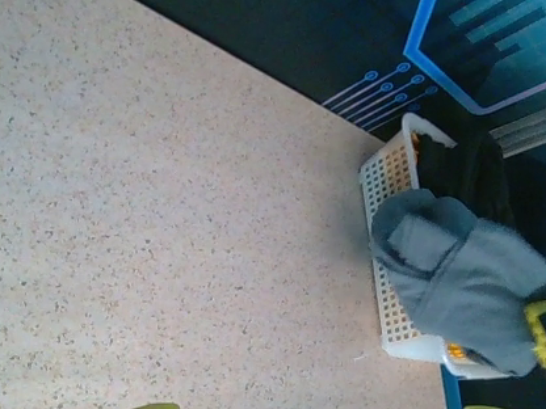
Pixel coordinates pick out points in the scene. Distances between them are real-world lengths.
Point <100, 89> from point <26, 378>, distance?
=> 25.1 centimeters
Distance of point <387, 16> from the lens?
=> 58.3 centimeters
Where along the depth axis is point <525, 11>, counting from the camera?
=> 58.2 centimeters
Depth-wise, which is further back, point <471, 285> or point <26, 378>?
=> point <471, 285>
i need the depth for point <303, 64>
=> 65.3 centimeters
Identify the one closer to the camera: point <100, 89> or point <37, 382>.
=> point <37, 382>
